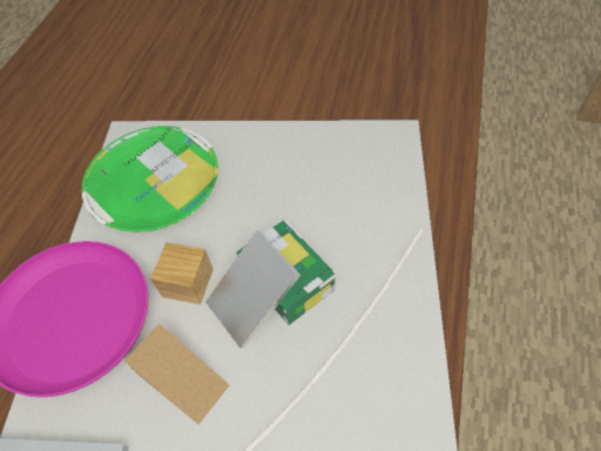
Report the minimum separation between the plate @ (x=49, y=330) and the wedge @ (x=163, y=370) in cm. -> 1.6 cm
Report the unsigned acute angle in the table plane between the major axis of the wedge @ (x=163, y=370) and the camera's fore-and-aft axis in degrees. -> 50°
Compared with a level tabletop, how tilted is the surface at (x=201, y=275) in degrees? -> 88°
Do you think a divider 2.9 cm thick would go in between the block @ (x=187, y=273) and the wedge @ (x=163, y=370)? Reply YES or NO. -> YES
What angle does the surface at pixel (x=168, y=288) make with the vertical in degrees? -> 0°
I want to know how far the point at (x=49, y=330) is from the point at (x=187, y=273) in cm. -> 16.3 cm
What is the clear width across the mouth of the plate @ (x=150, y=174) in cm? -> 16.5 cm
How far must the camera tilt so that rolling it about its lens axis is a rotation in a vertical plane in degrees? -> 56°
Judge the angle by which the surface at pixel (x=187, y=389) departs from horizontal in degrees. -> 28°
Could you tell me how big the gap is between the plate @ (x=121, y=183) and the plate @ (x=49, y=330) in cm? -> 2.6 cm
